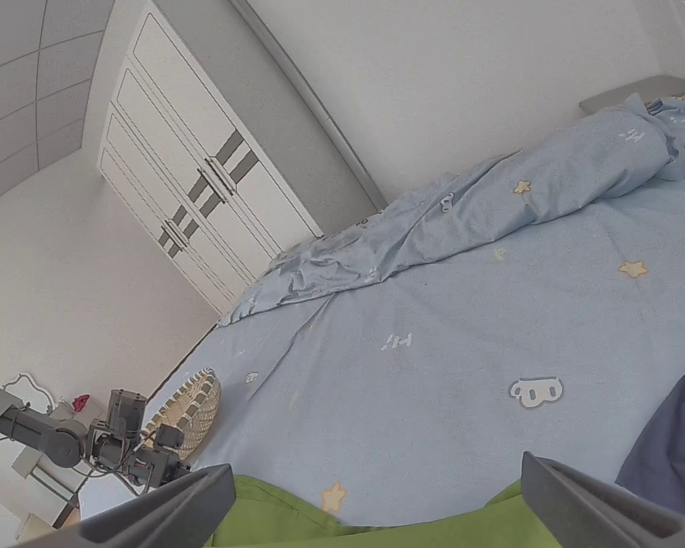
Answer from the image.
How far is the point at (611, 239) from where the picture was taken? Answer in a sentence.
=> The camera is 13.1 inches from the point at (611, 239).
How far is the point at (320, 318) from where the picture was taken? Answer in a sentence.
=> The camera is 28.2 inches from the point at (320, 318).
How far is the point at (399, 186) from where the picture was taken? Answer in a sentence.
=> The camera is 68.1 inches from the point at (399, 186).
How far is the point at (413, 63) from where the picture was taken? Answer in a sentence.
=> The camera is 51.6 inches from the point at (413, 63).
How far is the point at (221, 122) from where the picture was taken? Answer in a sentence.
=> The camera is 53.9 inches from the point at (221, 122).
How far is the point at (505, 209) from where the picture was taken? Answer in a sentence.
=> The camera is 20.2 inches from the point at (505, 209).
How far away from the viewer does the point at (567, 174) sit? Answer in a sentence.
=> The depth is 17.6 inches.
